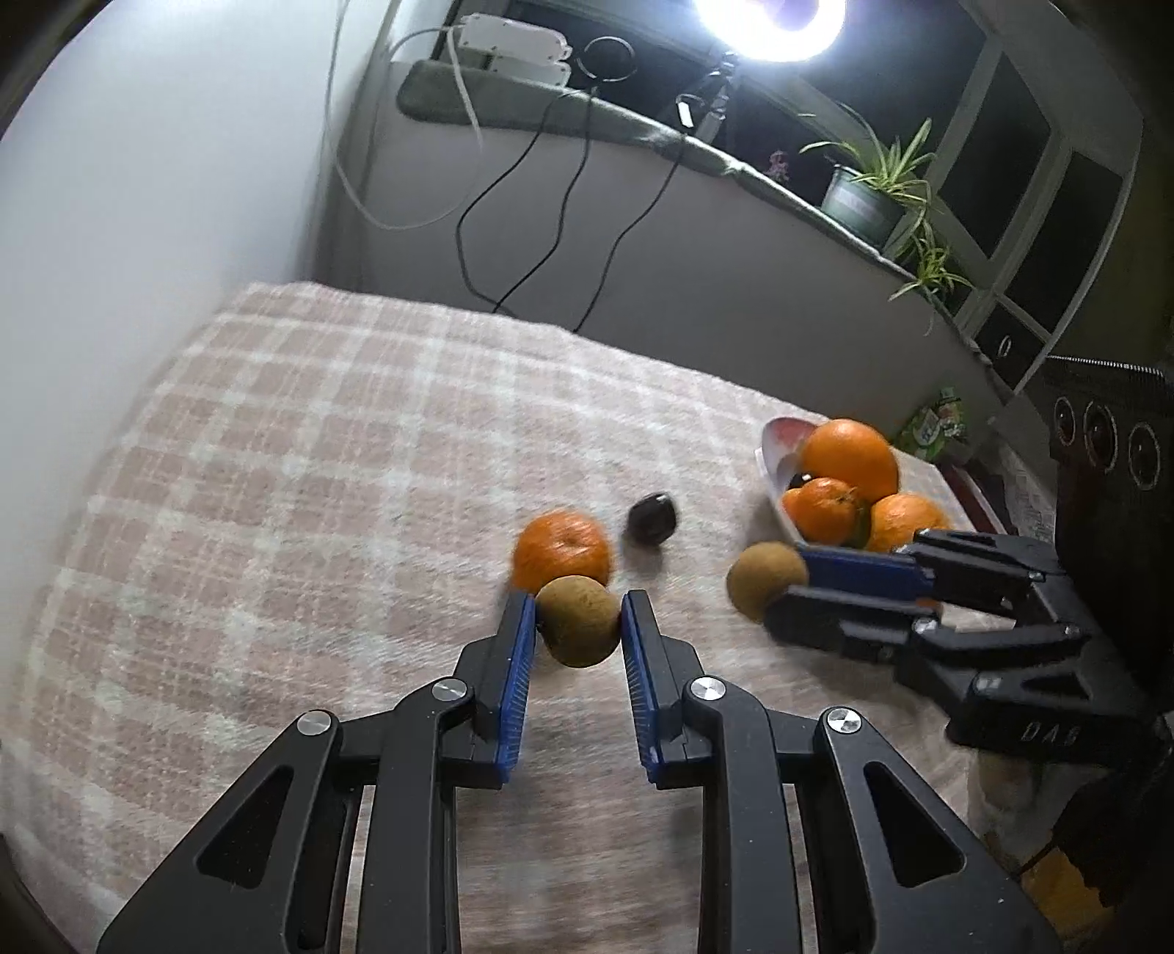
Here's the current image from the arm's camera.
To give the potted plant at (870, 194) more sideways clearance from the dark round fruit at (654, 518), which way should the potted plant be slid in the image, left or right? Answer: right
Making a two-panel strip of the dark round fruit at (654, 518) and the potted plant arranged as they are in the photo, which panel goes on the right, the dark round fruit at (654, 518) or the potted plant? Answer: the potted plant
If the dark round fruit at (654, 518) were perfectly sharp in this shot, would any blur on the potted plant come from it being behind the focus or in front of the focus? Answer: behind the focus
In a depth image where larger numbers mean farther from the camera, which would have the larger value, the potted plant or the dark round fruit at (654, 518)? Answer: the potted plant
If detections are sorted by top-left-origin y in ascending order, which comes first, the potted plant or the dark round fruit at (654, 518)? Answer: the potted plant
